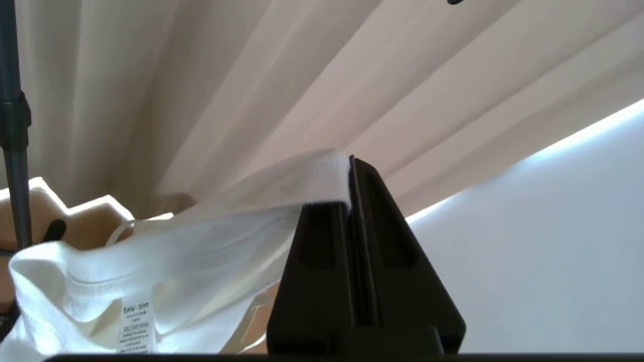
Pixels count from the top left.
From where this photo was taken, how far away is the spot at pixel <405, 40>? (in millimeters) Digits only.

601

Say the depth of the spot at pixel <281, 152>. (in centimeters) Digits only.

89.0

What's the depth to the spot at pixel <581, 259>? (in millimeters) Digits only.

726

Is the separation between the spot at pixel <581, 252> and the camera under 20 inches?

No

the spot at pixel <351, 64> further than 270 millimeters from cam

Yes

